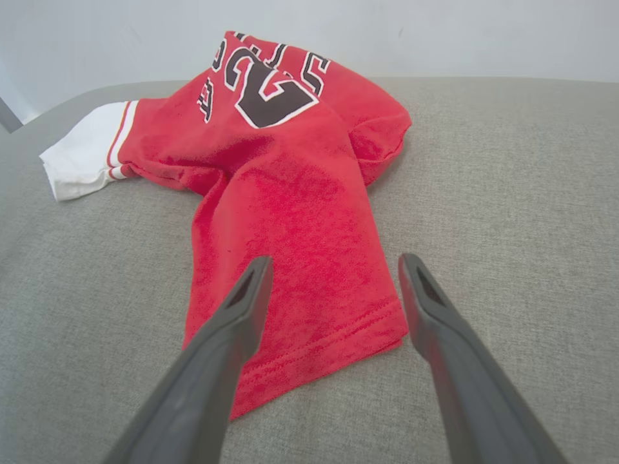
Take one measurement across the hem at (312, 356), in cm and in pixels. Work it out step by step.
Real span ~ 1.7 cm
Edges: (307, 344), (322, 377)
Span in pixels = sqrt((322 - 307)**2 + (377 - 344)**2) = 36 px
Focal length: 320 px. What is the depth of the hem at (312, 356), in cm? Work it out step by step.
Distance = focal length * real span / span in pixels = 320 * 1.7 / 36 = 15.1 cm
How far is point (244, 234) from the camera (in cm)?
17.5
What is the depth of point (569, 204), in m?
0.202
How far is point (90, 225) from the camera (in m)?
0.242
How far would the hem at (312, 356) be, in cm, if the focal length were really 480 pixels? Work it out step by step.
Distance = focal length * real span / span in pixels = 480 * 1.7 / 36 = 22.7 cm
